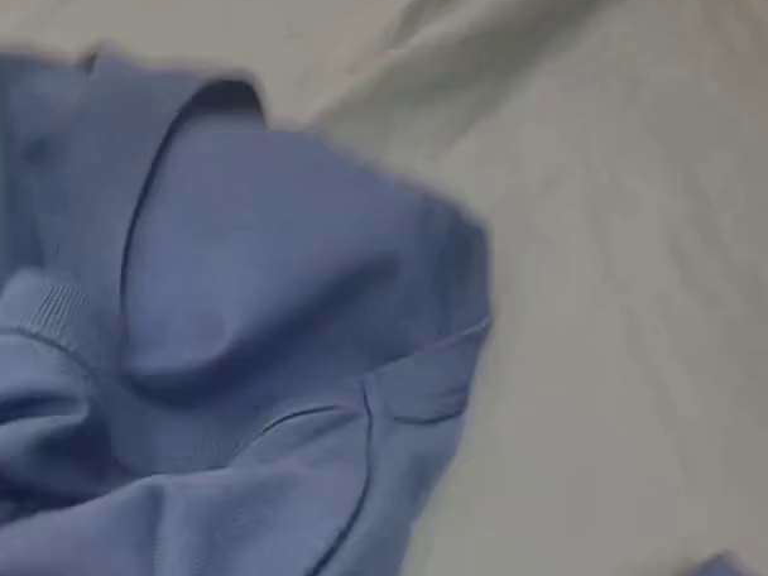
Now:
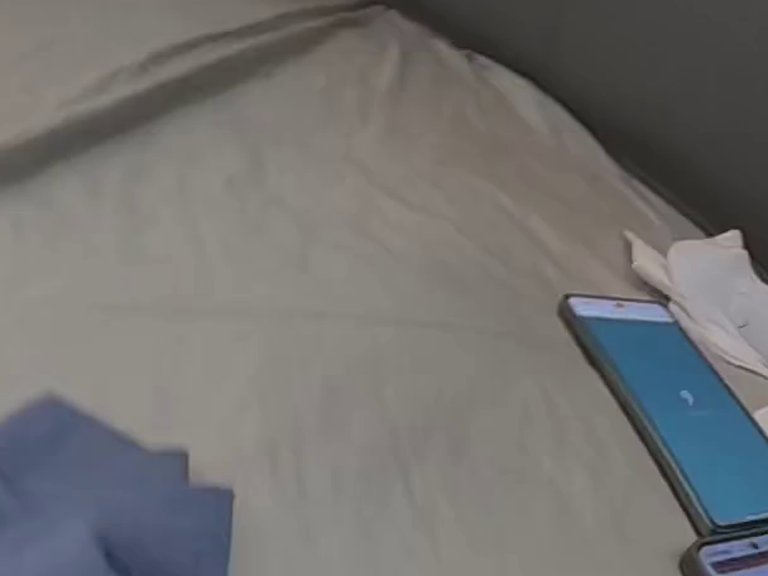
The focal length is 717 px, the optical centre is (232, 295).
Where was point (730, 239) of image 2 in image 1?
out of view
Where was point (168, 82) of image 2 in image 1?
[499, 14]
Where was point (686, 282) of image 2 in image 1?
out of view
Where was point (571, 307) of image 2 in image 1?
out of view
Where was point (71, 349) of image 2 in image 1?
out of view
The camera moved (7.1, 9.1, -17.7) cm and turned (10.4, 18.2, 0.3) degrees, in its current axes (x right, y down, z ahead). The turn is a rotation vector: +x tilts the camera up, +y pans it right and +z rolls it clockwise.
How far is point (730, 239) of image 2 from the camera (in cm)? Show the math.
In image 1: out of view, so can't triangulate
Estimated depth ~ 39.8 cm
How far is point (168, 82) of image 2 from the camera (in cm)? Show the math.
In image 1: (499, 14)
Lens distortion: too large to triangulate
Estimated depth ~ 54.9 cm
